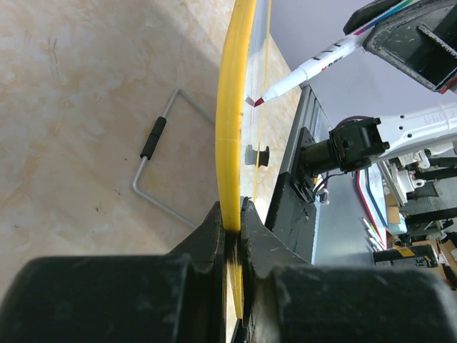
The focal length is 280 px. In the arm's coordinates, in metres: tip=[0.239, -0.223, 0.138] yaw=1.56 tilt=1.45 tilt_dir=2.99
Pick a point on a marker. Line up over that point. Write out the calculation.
Marker: at (345, 46)
Where the gripper would land: (116, 247)
Gap right in the image ≈ 0.018 m
Gap up in the image ≈ 0.088 m
Image right, in the arm's axes = (cos(yaw), sin(yaw)) = (cos(1.56), sin(1.56)) = (0.011, 1.000)
Image up, in the arm's axes = (-sin(yaw), cos(yaw)) = (-1.000, 0.011)
Move = gap right · image right + gap up · image up = 0.018 · (0.011, 1.000) + 0.088 · (-1.000, 0.011) = (-0.088, 0.019) m
Goal = tip + move = (0.239, -0.223) + (-0.088, 0.019) = (0.151, -0.204) m
Length of the move = √((-0.088)² + 0.019²) = 0.090 m
Already lined up (within 0.02 m)? 0.090 ≥ 0.02, so no
